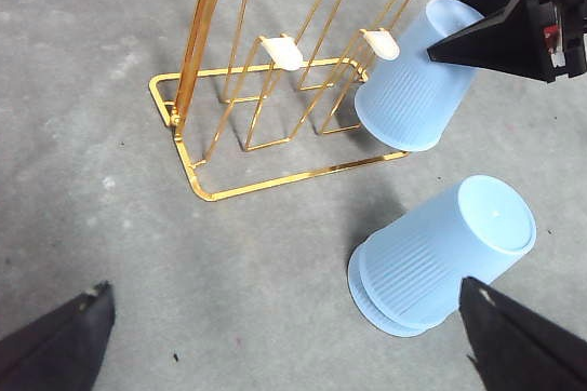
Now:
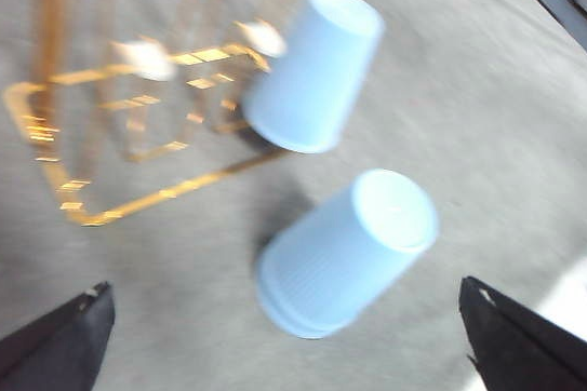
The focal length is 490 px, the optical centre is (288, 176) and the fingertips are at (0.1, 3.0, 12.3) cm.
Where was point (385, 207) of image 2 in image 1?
[487, 209]
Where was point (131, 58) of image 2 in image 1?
[271, 50]
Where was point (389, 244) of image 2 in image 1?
[491, 244]
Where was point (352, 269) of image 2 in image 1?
[449, 266]
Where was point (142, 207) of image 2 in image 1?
[253, 191]
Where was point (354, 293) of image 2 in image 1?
[447, 292]
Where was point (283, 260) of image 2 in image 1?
[377, 256]
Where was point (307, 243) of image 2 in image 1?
[404, 239]
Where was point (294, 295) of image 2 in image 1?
[385, 291]
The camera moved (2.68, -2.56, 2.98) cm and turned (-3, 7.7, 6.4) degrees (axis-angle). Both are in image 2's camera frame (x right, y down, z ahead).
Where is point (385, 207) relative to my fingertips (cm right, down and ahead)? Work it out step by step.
Same point in image 1: (487, 209)
Lens distortion: small
Without the rotation = (487, 209) rotated by (3, -7.7, -6.4) degrees = (415, 165)
Parallax in y = 165 - 207 = -42 px
Pixels from centre = 165 - 176 = -11 px
Depth = (focal length * move down - pixels from centre * move ahead) / parallax = (490 * (-2.56) - (-11) * 2.98) / (-42) = (-1254.4 - (-32.78)) / (-42) = -1221.62 / (-42) = 29.1 cm
Right of the camera = (x - centre x) * depth / focal length = (385 - 288) * 29.1 / 490 = 5.8 cm
Down from the camera = (y - centre y) * depth / focal length = (207 - 176) * 29.1 / 490 = 1.8 cm
Offset = (right, down, depth) - fingertips = (5.8, 1.8, 29.1) - (0.1, 3.0, 12.3) = (5.7, -1.2, 16.8) cm
Between the fingers? no
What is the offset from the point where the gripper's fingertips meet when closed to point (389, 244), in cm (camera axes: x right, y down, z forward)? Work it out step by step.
Same point in image 1: (491, 244)
Lens distortion: small
Without the rotation = (491, 244) rotated by (3, -7.7, -6.4) degrees = (421, 197)
Parallax in y = 197 - 244 = -47 px
Pixels from centre = 197 - 176 = 21 px
Depth = (focal length * move down - pixels from centre * move ahead) / parallax = (490 * (-2.56) - 21 * 2.98) / (-47) = (-1254.4 - 62.58) / (-47) = -1316.98 / (-47) = 28.0 cm
Right of the camera = (x - centre x) * depth / focal length = (389 - 288) * 28.0 / 490 = 5.8 cm
Down from the camera = (y - centre y) * depth / focal length = (244 - 176) * 28.0 / 490 = 3.9 cm
Offset = (right, down, depth) - fingertips = (5.8, 3.9, 28.0) - (0.1, 3.0, 12.3) = (5.7, 0.9, 15.7) cm
Between the fingers? no
